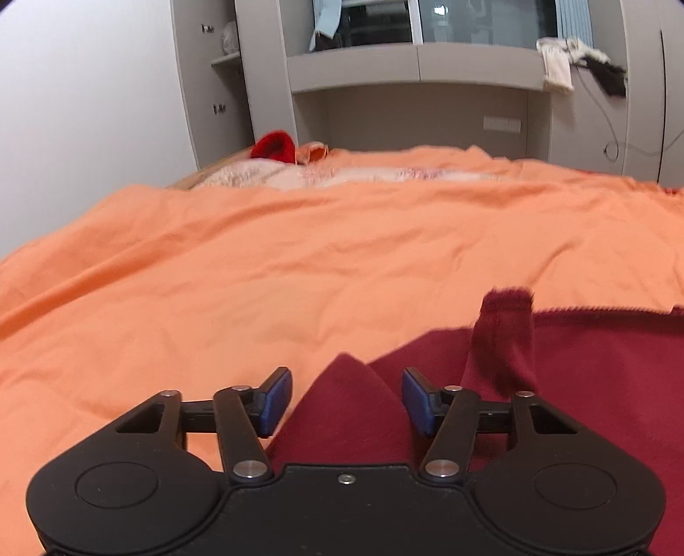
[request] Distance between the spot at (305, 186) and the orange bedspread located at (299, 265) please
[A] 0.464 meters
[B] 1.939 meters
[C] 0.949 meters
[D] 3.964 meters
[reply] A
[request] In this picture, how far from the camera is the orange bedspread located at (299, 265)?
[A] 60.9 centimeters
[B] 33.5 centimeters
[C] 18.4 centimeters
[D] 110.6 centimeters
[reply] B
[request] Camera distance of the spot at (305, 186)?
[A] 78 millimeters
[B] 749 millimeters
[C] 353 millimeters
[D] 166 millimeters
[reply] B
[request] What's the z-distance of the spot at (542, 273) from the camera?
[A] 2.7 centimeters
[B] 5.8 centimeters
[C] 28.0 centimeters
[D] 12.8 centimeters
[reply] C
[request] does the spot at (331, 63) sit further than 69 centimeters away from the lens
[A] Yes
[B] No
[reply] A
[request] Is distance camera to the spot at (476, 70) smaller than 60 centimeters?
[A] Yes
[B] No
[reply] B
